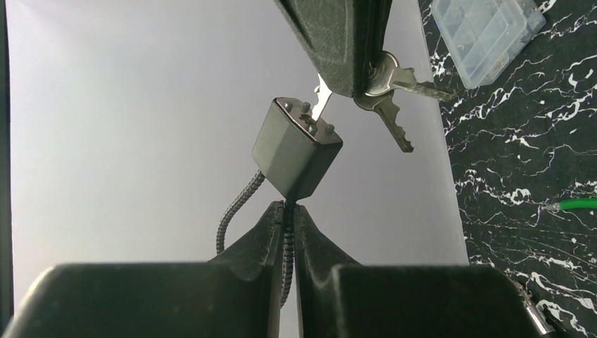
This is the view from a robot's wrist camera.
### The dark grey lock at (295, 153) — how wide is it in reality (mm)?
33 millimetres wide.

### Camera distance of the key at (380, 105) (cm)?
10.5 centimetres.

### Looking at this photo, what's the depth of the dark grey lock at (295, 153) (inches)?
Its depth is about 4.7 inches.

